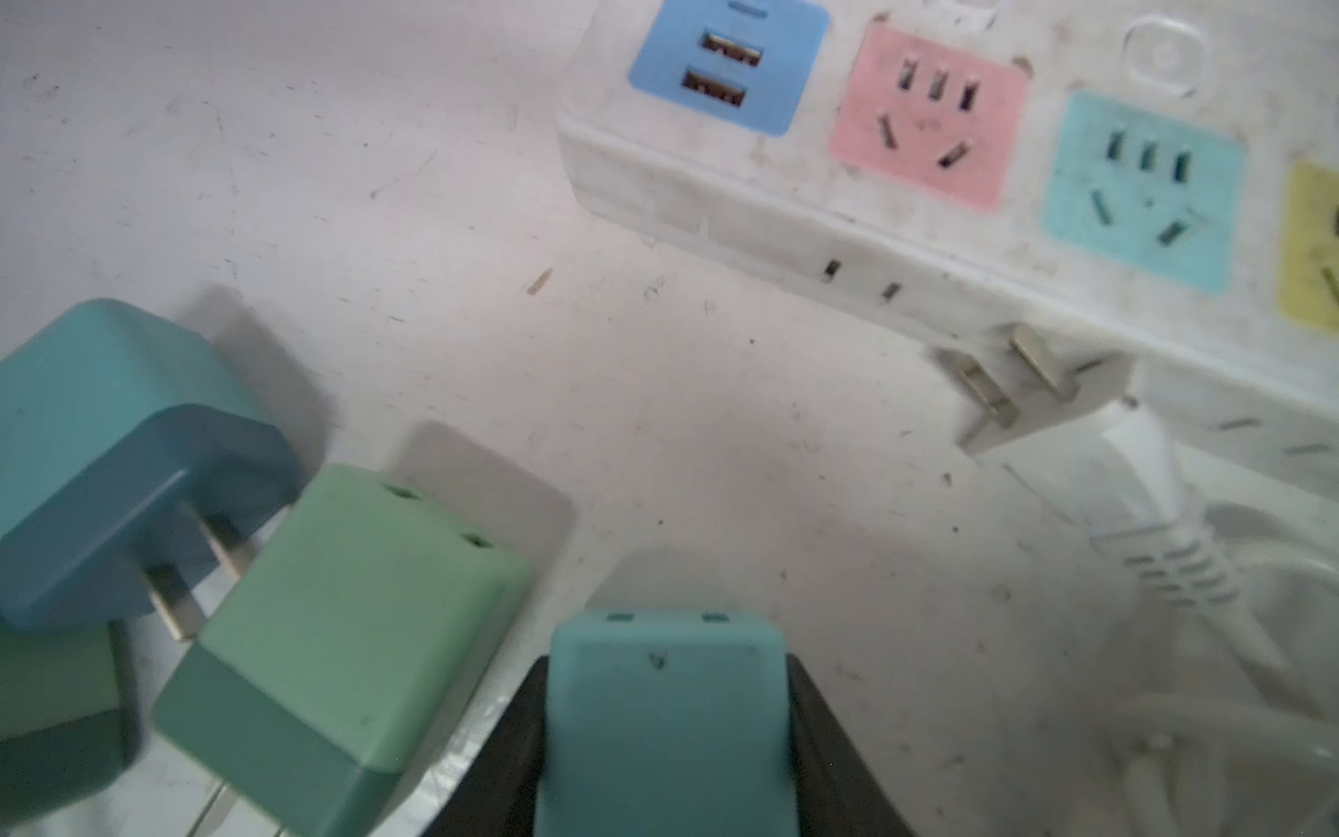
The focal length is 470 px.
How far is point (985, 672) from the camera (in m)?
0.098
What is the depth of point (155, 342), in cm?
9.3
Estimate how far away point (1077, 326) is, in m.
0.088
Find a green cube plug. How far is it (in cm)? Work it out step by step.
Position in the image: (369, 612)
Opposite edges: (245, 576), (433, 715)
Span in the image = √((433 − 245)² + (715 − 576)²) = 234 px
True span ≈ 3.9 cm
Distance from the camera = focal length × true span / span in the image = 470 × 3.9 / 234 = 7.8 cm
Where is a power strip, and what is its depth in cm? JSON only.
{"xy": [1071, 169], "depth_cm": 9.1}
